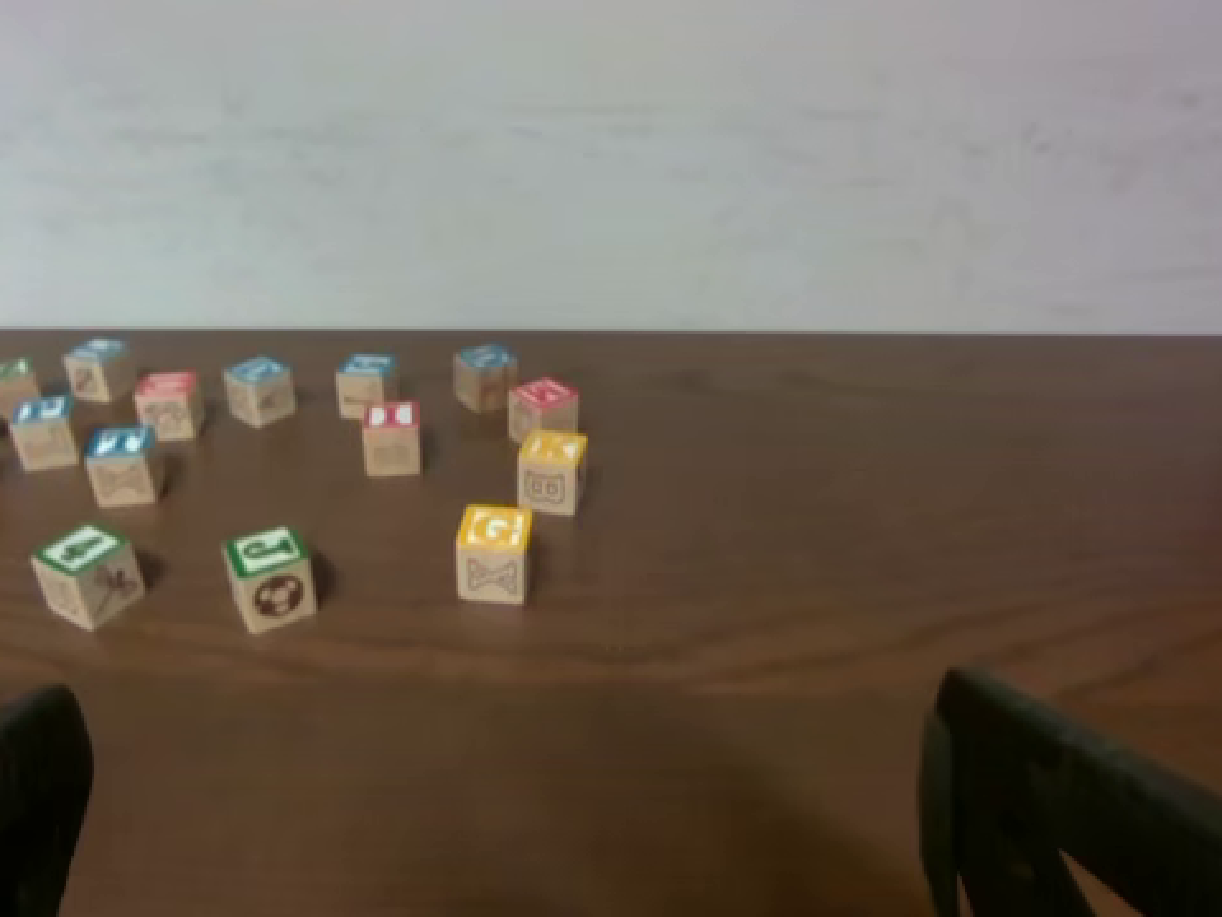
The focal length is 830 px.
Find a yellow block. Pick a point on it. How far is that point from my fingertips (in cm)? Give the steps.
Where the fingertips would meet: pixel (491, 758), depth ~ 9.5 cm
Yellow block: pixel (492, 531), depth ~ 35.4 cm
Ahead = object depth - fingertip depth = 35.4 - 9.5 = 25.9 cm
Right of the fingertips ~ 0.0 cm
Down from the fingertips ~ -0.2 cm
Straight-line distance = sqrt(ahead**2 + right**2 + down**2) = sqrt(25.9**2 + 0.0**2 + (-0.2)**2) = 25.9 cm
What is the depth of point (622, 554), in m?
0.39
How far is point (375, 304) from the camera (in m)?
0.62
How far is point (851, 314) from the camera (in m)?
0.60
